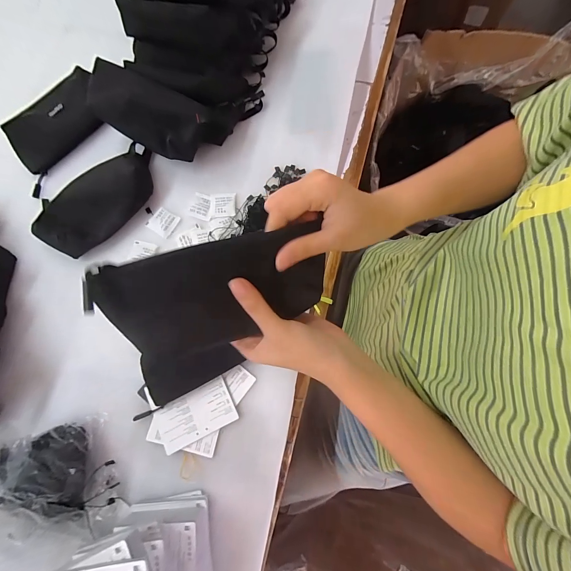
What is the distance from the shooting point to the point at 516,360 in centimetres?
20.8

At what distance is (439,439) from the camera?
0.27 m

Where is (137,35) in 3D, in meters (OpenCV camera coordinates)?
(-0.227, -0.384, 0.440)

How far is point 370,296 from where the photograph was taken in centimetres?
39.7

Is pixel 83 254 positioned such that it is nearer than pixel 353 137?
Yes

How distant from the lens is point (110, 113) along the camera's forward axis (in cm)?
40.8

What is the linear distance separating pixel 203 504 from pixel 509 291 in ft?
1.29

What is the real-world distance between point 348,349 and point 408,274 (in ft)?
0.51

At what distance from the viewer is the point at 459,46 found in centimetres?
76.0

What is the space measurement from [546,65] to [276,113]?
2.636 ft

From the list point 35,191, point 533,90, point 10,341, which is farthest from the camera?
point 533,90

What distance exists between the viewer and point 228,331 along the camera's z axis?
0.820 ft

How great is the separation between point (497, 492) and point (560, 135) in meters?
0.31

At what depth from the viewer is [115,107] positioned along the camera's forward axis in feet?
1.31

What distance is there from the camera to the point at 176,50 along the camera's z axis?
0.43m

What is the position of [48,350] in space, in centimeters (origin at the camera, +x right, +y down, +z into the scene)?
(-32.9, 9.0, 39.8)

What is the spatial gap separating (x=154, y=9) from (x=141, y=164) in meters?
0.21

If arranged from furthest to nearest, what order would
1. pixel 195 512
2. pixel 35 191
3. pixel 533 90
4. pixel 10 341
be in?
pixel 533 90 > pixel 35 191 > pixel 10 341 > pixel 195 512

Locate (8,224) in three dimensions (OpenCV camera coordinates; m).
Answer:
(-0.436, -0.096, 0.451)

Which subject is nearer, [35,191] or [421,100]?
[35,191]

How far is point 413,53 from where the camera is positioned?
73.8cm

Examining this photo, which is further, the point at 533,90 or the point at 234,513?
the point at 533,90

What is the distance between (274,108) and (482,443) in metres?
0.52
